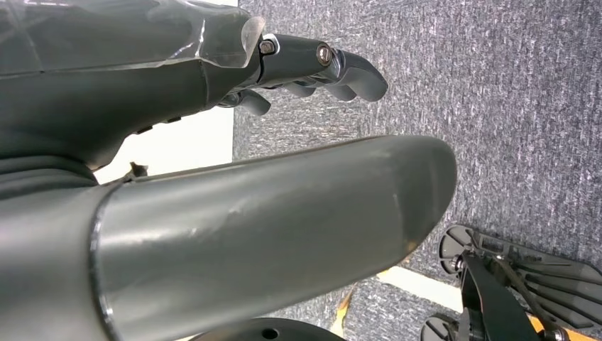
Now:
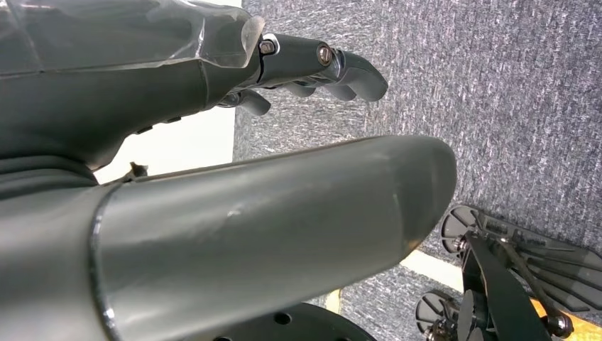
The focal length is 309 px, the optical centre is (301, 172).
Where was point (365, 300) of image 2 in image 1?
[369, 329]
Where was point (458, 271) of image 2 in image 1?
[458, 292]
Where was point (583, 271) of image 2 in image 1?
[582, 285]
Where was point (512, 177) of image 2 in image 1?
[503, 194]
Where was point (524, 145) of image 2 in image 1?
[510, 162]
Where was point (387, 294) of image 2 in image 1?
[391, 321]
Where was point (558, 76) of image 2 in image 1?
[534, 96]
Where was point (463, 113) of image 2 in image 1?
[450, 135]
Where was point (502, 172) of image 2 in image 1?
[493, 190]
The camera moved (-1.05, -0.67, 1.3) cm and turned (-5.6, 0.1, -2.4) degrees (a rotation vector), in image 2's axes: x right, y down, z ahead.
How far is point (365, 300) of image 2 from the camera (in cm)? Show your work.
Same point in image 1: (369, 329)
Lens distortion: small
Corrected for the turn = (369, 329) rotated by (5.6, -0.1, 2.4) degrees = (360, 295)
Disparity in x = 360 - 365 = -5 px, too small to triangulate
Depth ≈ 76.2 cm
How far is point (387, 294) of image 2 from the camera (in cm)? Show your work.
Same point in image 1: (391, 321)
Lens distortion: small
Corrected for the turn = (391, 321) rotated by (5.6, -0.1, 2.4) degrees = (381, 289)
Disparity in x = 381 - 387 = -6 px, too small to triangulate
Depth ≈ 70.9 cm
